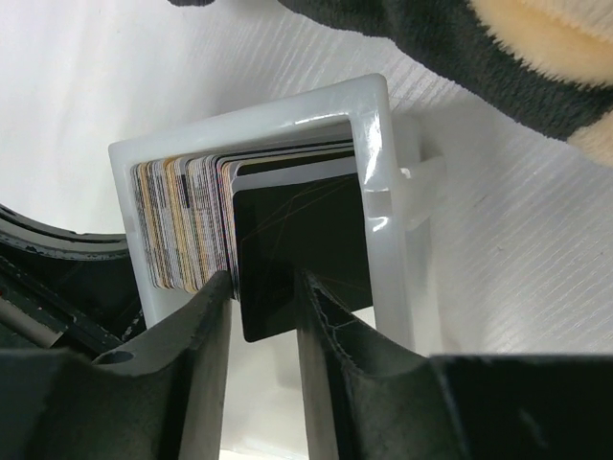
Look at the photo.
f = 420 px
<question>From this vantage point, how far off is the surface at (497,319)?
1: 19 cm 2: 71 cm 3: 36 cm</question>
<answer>1: 19 cm</answer>
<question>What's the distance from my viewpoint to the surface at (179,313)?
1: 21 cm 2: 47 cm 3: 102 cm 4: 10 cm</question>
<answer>4: 10 cm</answer>
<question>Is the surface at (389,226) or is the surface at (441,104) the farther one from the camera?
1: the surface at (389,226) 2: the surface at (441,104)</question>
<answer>2: the surface at (441,104)</answer>
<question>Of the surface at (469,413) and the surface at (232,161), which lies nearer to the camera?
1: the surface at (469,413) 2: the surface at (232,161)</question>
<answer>1: the surface at (469,413)</answer>
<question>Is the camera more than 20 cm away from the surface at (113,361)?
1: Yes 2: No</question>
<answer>2: No</answer>
